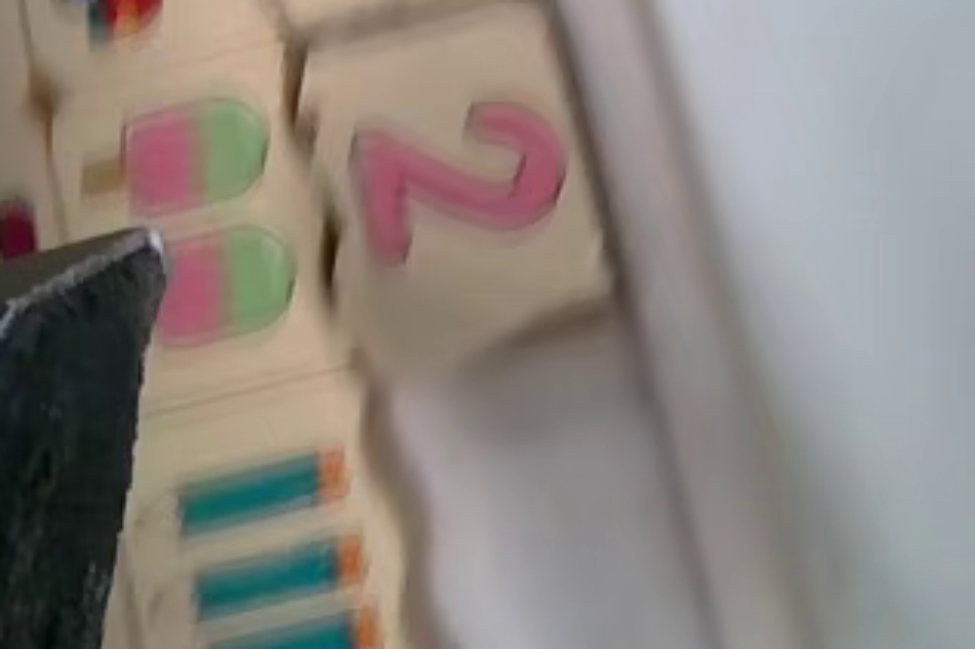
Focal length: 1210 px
With the gripper opened to 4 cm, will the small wooden tile at pixel (447, 152) fit between the fingers?
Answer: Yes.
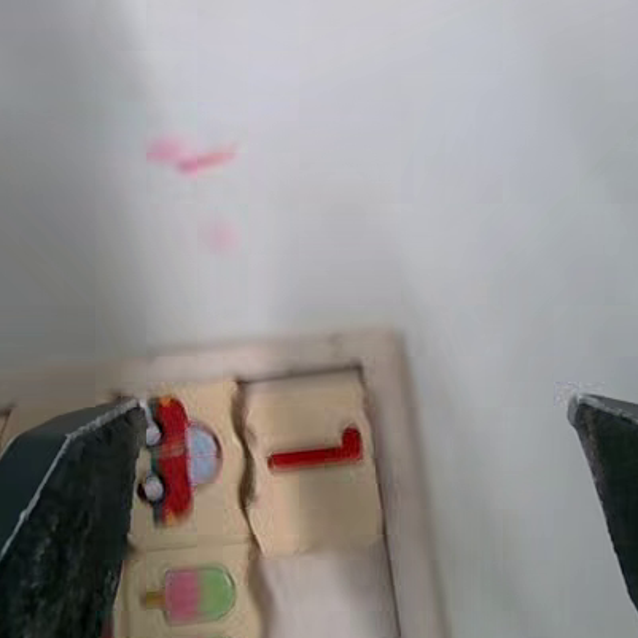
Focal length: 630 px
With the gripper opened to 4 cm, will the tile at pixel (315, 500) fit between the fingers?
Answer: Yes.
